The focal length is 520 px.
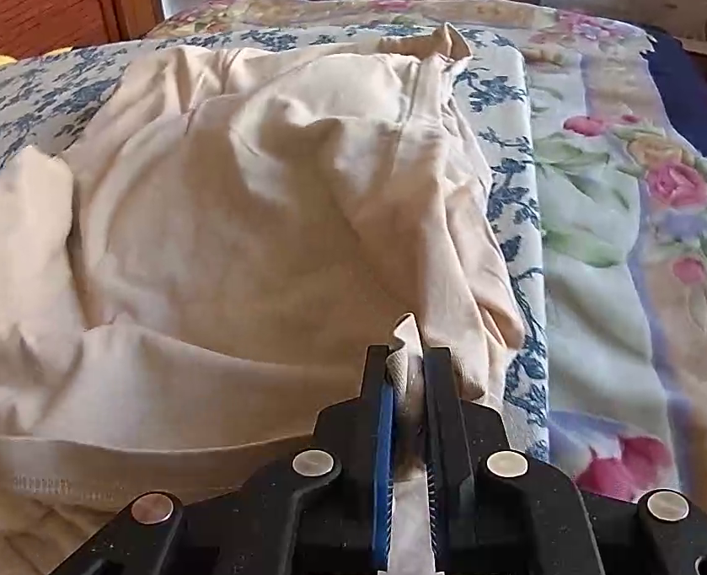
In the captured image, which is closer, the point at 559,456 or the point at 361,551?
the point at 361,551

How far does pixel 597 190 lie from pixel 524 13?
0.80 meters

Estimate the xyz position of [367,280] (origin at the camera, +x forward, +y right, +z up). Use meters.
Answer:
(0.166, 0.004, 0.002)

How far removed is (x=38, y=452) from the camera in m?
0.12

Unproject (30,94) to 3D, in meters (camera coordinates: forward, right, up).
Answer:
(0.351, -0.268, 0.148)

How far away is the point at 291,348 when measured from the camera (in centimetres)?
16.0

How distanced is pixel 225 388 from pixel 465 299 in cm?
7.4

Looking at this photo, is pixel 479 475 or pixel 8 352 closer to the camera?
pixel 479 475

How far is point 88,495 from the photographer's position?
12.2 centimetres

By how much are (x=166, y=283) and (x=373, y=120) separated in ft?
0.33

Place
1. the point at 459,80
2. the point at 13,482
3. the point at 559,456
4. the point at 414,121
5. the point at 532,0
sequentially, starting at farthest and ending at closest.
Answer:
the point at 532,0, the point at 559,456, the point at 459,80, the point at 414,121, the point at 13,482

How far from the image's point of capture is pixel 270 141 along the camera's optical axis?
0.20 m

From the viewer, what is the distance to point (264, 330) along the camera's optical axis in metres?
0.17

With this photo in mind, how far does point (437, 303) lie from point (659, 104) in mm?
907

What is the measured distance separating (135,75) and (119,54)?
0.14 meters

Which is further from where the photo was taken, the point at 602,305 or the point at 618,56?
the point at 618,56

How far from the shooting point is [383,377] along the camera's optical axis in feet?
0.34

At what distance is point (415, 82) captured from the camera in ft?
0.79

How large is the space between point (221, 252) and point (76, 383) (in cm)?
6.9

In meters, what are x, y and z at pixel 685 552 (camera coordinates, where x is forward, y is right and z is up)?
(0.053, 0.042, -0.036)

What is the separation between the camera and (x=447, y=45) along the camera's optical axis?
0.28 metres

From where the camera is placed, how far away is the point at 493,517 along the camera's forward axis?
7.1 cm

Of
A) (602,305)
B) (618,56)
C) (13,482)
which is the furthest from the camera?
(618,56)
